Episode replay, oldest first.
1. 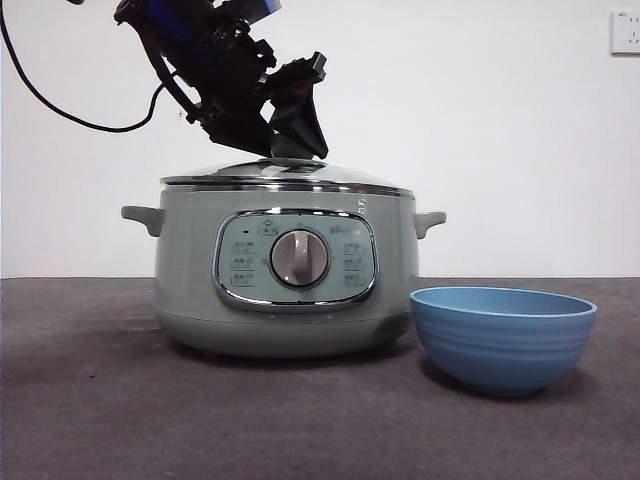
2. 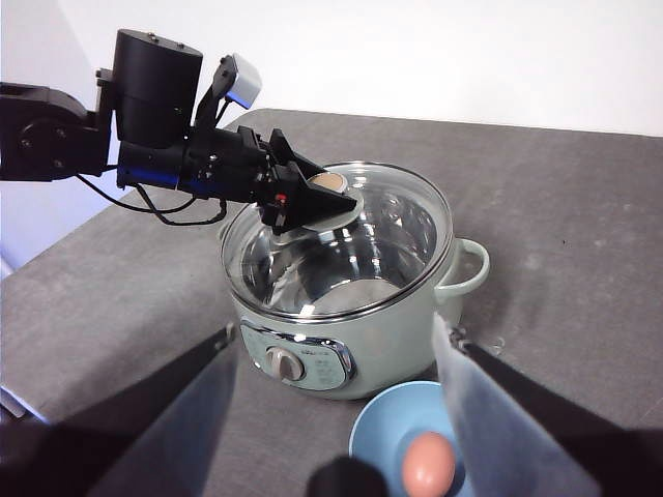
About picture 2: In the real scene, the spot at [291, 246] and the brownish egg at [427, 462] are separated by 264mm, point to point.
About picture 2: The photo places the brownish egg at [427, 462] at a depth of 376mm.
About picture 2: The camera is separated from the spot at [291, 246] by 532mm.
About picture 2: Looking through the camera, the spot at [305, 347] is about 394mm away.
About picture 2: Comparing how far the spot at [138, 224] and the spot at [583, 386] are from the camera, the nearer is the spot at [583, 386].
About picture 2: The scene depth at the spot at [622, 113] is 706mm.
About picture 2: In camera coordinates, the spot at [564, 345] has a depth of 473mm.
